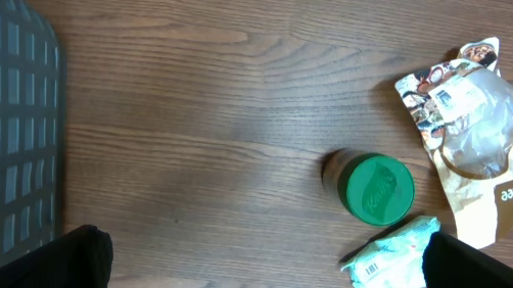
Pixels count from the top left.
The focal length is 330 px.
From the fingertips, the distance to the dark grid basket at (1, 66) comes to 9.1 inches.
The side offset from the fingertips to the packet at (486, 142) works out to 9.5 inches to the right.
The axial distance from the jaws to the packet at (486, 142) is 9.6 inches.
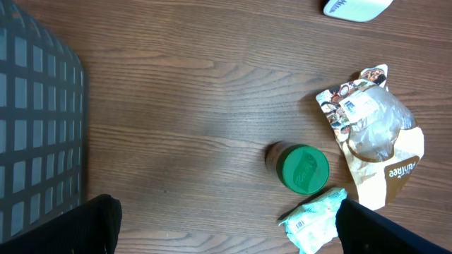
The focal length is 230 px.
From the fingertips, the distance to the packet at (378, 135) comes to 14.1 inches.
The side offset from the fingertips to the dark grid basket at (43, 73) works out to 7.0 inches to the left.
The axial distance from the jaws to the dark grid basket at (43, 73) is 5.9 inches.
